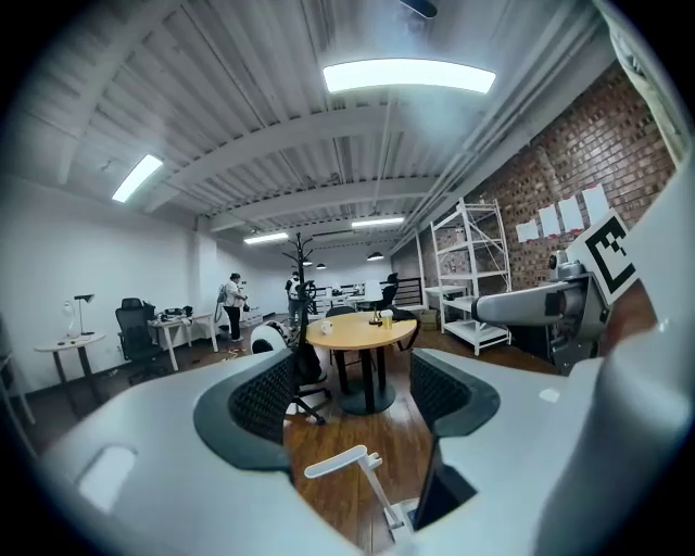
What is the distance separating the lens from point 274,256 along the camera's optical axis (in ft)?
18.903

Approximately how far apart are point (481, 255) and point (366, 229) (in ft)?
11.026

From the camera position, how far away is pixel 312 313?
594.8 cm

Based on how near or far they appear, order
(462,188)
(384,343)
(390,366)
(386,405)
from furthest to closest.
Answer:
1. (462,188)
2. (390,366)
3. (386,405)
4. (384,343)

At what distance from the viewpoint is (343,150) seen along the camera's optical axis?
2021 millimetres

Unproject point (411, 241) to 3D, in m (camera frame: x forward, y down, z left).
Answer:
(5.172, -1.028, -2.039)

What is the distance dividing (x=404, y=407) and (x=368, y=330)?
76.9 centimetres

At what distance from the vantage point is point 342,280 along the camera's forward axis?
5.202 m

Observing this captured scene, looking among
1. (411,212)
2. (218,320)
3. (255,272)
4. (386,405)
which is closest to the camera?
(386,405)

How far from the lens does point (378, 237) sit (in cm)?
505.6

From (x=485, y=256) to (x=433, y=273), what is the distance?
2.025 m

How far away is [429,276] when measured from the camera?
4369 mm

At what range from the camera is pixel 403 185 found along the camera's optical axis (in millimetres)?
2805

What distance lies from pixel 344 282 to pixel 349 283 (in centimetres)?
14.3

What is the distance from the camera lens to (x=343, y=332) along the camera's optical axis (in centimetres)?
118.3

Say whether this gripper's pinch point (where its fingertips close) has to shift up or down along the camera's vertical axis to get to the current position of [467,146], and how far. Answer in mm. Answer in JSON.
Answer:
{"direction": "up", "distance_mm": 1548}

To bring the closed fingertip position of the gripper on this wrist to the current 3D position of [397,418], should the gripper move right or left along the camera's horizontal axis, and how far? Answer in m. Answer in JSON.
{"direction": "right", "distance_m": 0.371}

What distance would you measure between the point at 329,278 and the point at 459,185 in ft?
13.761

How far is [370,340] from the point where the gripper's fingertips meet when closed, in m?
0.954

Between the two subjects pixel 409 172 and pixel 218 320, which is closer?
pixel 409 172

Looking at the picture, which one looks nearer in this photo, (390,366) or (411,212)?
(390,366)

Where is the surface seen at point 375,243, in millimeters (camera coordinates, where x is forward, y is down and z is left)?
(5139, -925, -831)

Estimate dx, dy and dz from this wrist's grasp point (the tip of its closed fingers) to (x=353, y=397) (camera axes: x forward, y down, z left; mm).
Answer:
(1206, 1116, -33)

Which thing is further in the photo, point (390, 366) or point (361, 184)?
point (361, 184)

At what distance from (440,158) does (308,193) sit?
95.60 inches

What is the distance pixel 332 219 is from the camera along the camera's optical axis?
4.725 meters

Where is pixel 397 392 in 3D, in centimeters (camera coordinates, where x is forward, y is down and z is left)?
(132.8, 114.2, -46.5)
